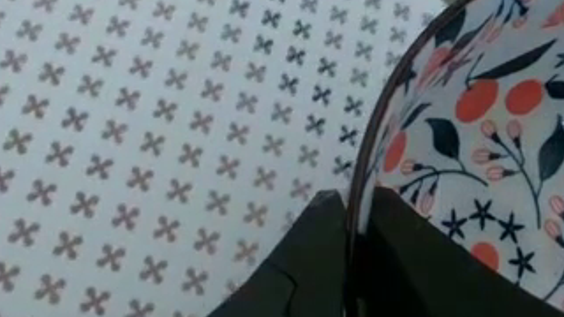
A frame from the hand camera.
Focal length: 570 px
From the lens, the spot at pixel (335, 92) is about 18.7 cm away.
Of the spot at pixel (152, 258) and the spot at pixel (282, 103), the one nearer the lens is the spot at pixel (152, 258).
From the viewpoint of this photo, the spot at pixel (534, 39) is 14.5 cm away.
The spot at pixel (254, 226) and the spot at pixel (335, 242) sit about 8.3 cm from each other.
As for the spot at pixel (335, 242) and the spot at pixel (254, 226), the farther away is the spot at pixel (254, 226).
